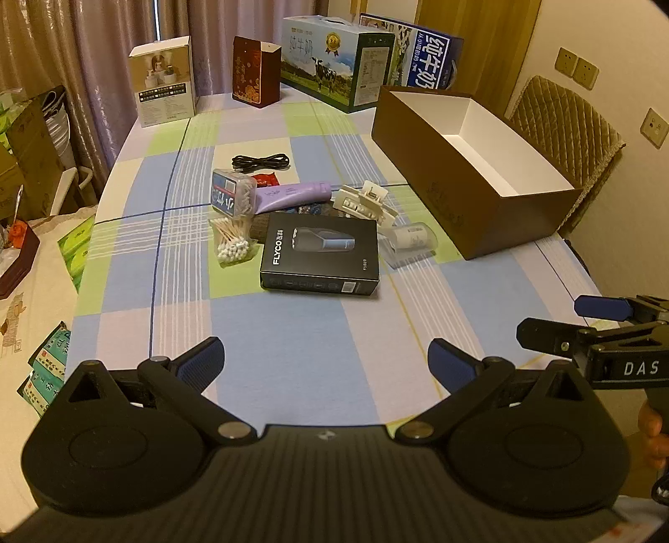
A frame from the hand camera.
Query: What's the depth of the purple tube @ [293, 195] in this frame?
Result: 40.9 cm
Query: What's the depth of the quilted chair @ [565, 130] in this frame?
Result: 69.3 cm
Query: What's the depth of the cream hair clip @ [364, 203] in this frame?
Result: 40.5 cm
Query: What's the depth of the dark red box @ [255, 71] in this frame?
Result: 57.5 cm
